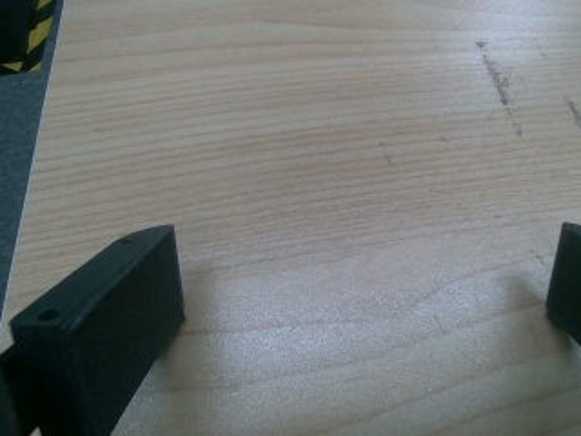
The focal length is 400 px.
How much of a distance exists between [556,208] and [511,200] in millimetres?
13

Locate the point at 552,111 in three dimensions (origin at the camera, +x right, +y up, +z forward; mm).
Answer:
(85, 34, 119)

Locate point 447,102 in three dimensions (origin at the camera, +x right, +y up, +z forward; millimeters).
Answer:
(51, 38, 124)

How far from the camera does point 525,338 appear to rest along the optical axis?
9.0cm

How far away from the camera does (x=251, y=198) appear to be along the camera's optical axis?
0.114m

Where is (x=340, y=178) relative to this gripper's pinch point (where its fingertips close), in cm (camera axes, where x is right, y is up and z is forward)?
(-0.5, 1.9, 0.2)

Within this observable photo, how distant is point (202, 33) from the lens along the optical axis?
0.485 ft

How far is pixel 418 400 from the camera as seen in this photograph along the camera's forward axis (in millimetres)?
86

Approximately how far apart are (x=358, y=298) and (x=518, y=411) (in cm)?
4.3

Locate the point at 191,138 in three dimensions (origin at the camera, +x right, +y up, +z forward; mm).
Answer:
(-30, 25, 126)

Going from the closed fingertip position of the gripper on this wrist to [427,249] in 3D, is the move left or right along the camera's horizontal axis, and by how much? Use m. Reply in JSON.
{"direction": "right", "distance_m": 0.017}

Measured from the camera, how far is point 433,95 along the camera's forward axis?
126 mm

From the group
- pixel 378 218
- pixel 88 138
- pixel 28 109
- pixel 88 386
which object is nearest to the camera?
pixel 88 386

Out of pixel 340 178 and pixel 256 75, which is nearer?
pixel 340 178

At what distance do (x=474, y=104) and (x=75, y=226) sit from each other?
12.6 cm

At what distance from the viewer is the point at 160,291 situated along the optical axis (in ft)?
0.260

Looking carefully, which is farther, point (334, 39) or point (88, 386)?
point (334, 39)

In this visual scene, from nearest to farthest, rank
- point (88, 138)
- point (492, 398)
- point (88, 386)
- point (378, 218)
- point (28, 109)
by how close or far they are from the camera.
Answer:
point (88, 386) → point (492, 398) → point (378, 218) → point (88, 138) → point (28, 109)

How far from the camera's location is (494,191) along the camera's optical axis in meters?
0.108

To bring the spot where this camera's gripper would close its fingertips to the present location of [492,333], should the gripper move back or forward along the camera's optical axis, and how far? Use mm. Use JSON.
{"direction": "back", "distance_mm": 21}

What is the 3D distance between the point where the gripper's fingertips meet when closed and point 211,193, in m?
0.045

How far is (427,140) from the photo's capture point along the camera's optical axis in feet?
0.388

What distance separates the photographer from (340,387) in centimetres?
8.9

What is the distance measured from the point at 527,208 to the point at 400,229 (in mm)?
37

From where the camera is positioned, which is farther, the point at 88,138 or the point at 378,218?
the point at 88,138

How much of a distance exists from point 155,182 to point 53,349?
69 mm
